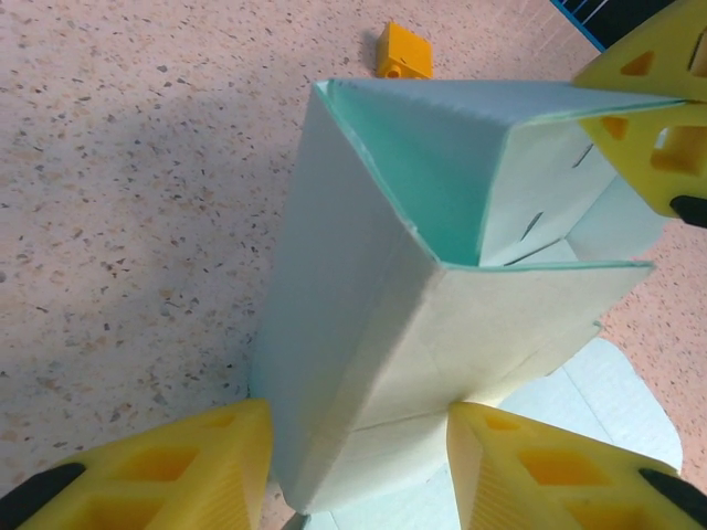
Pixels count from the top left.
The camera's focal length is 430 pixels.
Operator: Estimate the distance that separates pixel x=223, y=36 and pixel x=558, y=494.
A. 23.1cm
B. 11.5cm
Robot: A. 23.1cm
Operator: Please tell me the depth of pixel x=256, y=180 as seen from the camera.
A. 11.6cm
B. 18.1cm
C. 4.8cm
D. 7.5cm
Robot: B. 18.1cm
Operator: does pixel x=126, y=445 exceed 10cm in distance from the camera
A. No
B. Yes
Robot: A. No
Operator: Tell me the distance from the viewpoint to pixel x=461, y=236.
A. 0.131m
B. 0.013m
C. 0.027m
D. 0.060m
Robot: D. 0.060m
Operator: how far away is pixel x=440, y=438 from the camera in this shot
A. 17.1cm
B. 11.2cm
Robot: B. 11.2cm
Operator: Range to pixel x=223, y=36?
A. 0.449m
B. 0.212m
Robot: B. 0.212m
